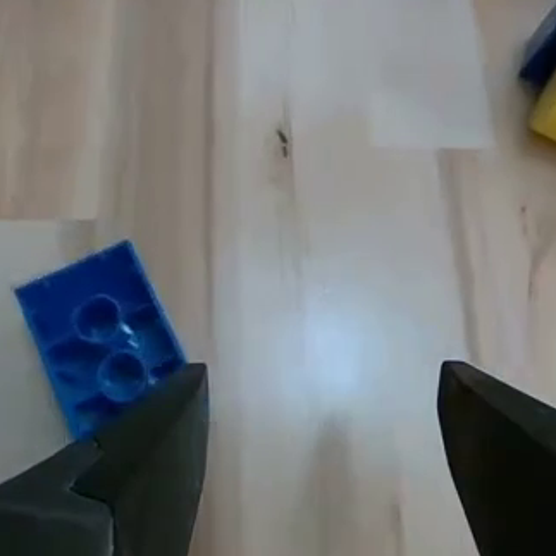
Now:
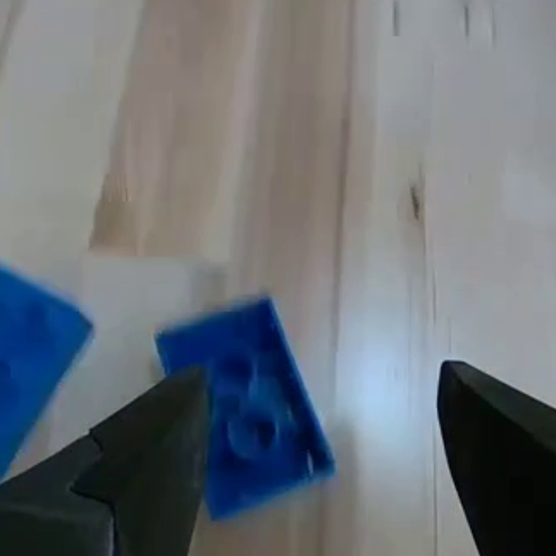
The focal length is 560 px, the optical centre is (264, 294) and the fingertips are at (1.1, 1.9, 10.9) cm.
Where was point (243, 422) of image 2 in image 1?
[112, 365]
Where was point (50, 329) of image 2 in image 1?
out of view
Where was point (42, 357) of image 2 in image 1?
out of view
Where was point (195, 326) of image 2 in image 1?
[54, 276]
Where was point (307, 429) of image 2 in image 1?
[175, 363]
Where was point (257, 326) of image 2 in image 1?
[120, 270]
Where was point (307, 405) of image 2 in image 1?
[172, 339]
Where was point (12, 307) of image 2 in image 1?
out of view
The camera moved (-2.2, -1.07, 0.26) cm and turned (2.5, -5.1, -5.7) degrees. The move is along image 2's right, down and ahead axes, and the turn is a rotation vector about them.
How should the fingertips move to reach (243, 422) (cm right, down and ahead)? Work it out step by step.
Same point in image 1: (112, 365)
Lens distortion: small
Corrected for the turn = (112, 365) rotated by (-2.5, 5.1, 5.7) degrees = (156, 375)
Shift in x = 156 - 243 = -87 px
Pixels from centre = 156 - 264 = -108 px
Depth = (focal length × move right - pixels from centre × move ahead) / shift = (560 × (-2.2) - (-108) × 0.26) / (-87) = (-1232 - (-28.08)) / (-87) = -1203.92 / (-87) = 13.8 cm
Right of the camera = (x - centre x) × depth / focal length = (243 - 264) × 13.8 / 560 = -0.5 cm
Down from the camera = (y - centre y) × depth / focal length = (422 - 294) × 13.8 / 560 = 3.2 cm
From the fingertips = (right, down, depth) - fingertips = (-0.5, 3.2, 13.8) - (1.1, 1.9, 10.9) = (-1.6, 1.3, 2.9) cm
Between the fingers? no
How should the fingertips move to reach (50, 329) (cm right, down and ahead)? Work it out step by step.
Same point in image 1: out of view, so can't triangulate
Estimated depth ≈ 14.9 cm
Right of the camera = (x - centre x) × depth / focal length = (50 - 264) × 14.9 / 560 = -5.7 cm
Down from the camera = (y - centre y) × depth / focal length = (329 - 294) × 14.9 / 560 = 0.9 cm
From the fingertips = (right, down, depth) - fingertips = (-5.7, 0.9, 14.9) - (1.1, 1.9, 10.9) = (-6.8, -1.0, 4.0) cm
Between the fingers? no
